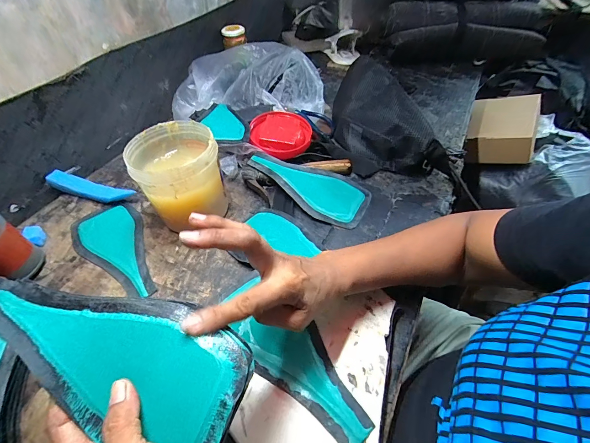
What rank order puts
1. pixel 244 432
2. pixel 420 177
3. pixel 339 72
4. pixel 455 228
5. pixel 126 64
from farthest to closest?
pixel 339 72, pixel 126 64, pixel 420 177, pixel 455 228, pixel 244 432

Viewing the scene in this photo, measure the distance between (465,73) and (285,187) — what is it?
652 mm

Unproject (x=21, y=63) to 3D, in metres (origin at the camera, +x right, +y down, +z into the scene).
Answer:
(-0.433, -0.249, 0.474)

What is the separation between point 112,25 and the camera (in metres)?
0.568

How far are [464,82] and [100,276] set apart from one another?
0.905m

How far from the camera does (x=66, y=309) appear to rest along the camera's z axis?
0.227 meters

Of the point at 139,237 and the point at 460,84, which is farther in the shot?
the point at 460,84

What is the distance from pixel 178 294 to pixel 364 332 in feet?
0.809

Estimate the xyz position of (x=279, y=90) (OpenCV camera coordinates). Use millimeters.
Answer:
(-36, -303, 692)

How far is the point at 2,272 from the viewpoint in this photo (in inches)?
15.25

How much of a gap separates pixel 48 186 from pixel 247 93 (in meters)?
0.435

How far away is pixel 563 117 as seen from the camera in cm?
106.1

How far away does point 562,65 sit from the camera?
1081 millimetres

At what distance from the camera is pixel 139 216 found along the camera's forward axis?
1.648 ft

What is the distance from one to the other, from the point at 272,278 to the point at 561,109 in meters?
1.330

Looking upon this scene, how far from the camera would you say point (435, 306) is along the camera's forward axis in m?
0.565

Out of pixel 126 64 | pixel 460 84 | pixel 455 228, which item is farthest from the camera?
pixel 460 84

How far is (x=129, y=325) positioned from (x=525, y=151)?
3.022 feet

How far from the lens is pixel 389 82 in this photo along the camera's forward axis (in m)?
0.572

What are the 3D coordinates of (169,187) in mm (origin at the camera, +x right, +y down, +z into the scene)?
(-163, -44, 389)

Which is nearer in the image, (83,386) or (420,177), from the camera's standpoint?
(83,386)

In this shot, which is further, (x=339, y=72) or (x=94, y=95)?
(x=339, y=72)

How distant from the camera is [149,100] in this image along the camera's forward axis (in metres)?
0.690
